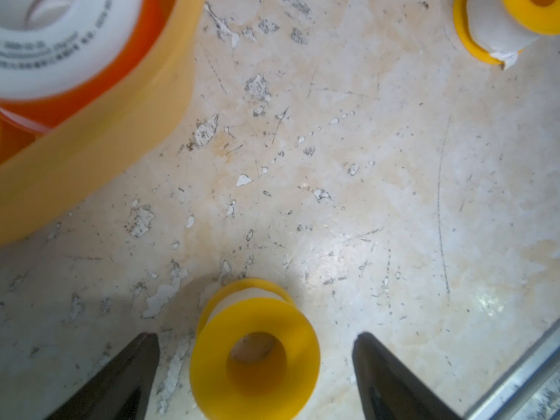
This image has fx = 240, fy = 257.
Input: Pick the nearer of the surface at (222,274) and the surface at (486,93).
Output: surface at (222,274)
Input: Pick the nearer of the surface at (395,238) and the surface at (115,274).
Output: surface at (115,274)
Input: Pick the nearer of the surface at (483,213) and the surface at (53,389).
Output: surface at (53,389)
Input: Distance from the surface at (53,389) to the surface at (486,93), in m? Just the number.
Output: 0.29
